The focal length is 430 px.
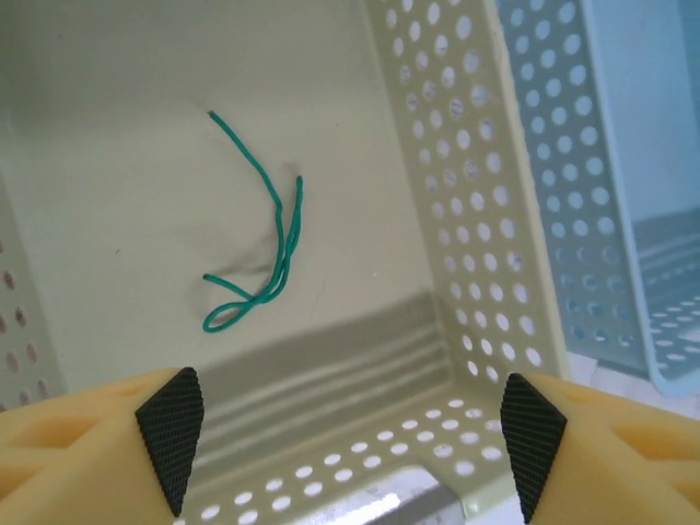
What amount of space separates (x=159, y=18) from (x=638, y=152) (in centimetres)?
32.3

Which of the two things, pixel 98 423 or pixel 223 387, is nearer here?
pixel 98 423

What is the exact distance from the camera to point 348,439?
8.72 inches

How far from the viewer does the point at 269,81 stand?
8.62 inches

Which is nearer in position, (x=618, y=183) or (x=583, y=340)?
(x=618, y=183)

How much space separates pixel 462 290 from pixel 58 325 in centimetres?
19.3

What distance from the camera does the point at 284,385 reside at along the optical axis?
0.22 meters

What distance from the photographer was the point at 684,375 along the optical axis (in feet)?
0.68

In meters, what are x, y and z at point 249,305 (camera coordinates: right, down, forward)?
(-0.049, 0.022, 0.212)

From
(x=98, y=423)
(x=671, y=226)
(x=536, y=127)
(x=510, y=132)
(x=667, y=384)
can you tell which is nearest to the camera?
(x=98, y=423)

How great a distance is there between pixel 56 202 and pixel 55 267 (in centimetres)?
2.8

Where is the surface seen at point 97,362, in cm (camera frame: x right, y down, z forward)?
(-11.3, 4.5, 19.0)

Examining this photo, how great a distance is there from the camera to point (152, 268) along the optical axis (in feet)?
0.65

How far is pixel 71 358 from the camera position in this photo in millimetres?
186

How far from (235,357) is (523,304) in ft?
0.46

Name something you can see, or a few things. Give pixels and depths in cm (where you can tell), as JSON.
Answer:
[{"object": "green basket", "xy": [481, 220], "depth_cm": 20.3}, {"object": "loose green cable", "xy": [280, 235]}]

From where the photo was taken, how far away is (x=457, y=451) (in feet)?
0.63

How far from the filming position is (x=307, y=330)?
22.4 cm
